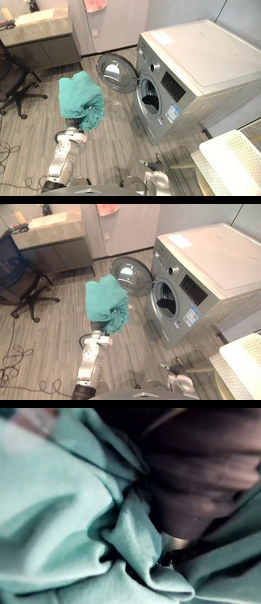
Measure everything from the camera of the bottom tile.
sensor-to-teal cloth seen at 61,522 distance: 5 centimeters
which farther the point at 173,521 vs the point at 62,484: the point at 173,521
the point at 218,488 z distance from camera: 6 centimeters
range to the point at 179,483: 6 centimeters
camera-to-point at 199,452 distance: 5 centimeters
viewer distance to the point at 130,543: 6 centimeters
